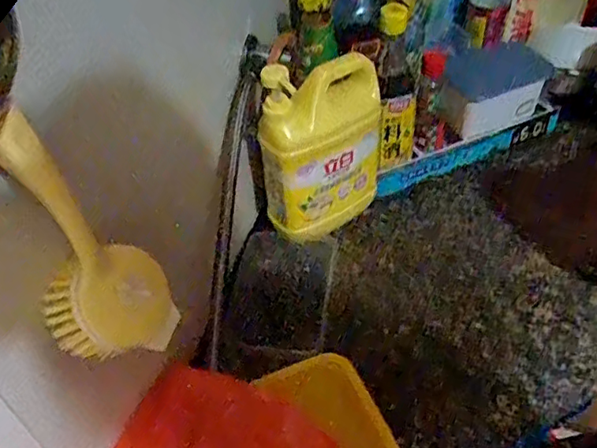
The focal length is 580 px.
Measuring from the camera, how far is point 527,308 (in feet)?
2.20

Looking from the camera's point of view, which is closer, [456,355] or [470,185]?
[456,355]

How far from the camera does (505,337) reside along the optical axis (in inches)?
25.11

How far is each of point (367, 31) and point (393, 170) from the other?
19.2 centimetres

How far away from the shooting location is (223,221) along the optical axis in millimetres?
580

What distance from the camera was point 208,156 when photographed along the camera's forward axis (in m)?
0.57

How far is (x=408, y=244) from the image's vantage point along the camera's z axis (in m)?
0.79

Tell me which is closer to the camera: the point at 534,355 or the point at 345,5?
the point at 534,355

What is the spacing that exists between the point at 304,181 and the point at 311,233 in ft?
0.26

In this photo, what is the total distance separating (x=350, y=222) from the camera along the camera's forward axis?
2.595ft

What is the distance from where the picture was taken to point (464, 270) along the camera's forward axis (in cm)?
72.7

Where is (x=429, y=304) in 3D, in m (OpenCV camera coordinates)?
(0.160, 0.099, 0.708)

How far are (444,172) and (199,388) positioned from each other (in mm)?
517

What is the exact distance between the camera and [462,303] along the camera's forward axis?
26.85 inches

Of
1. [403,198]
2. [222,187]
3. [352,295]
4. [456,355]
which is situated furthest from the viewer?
[403,198]

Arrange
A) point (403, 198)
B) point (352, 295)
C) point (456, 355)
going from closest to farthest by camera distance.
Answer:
point (456, 355) → point (352, 295) → point (403, 198)

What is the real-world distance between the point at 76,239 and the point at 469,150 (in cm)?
62.8

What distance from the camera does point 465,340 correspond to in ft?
2.07

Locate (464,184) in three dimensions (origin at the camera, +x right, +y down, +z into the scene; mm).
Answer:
(252, -61, 881)

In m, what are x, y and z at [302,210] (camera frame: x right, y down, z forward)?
(0.005, -0.016, 0.706)

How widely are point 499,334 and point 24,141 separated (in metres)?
0.53

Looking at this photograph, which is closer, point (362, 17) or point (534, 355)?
point (534, 355)

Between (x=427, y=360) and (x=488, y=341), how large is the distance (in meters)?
0.07
